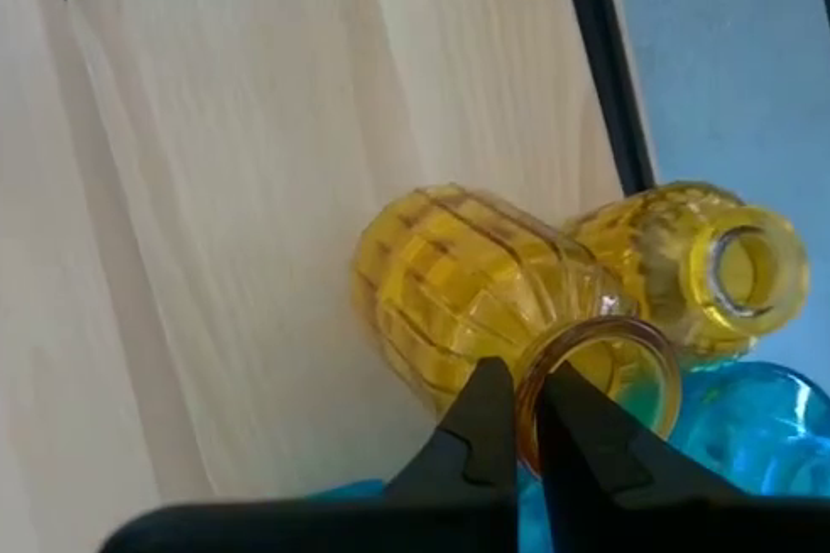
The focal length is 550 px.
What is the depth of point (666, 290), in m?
0.160
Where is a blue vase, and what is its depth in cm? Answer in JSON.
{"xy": [761, 427], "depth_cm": 16.6}
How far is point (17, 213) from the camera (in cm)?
22.9
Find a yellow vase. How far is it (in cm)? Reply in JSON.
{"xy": [702, 254], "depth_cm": 15.5}
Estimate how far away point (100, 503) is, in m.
0.233
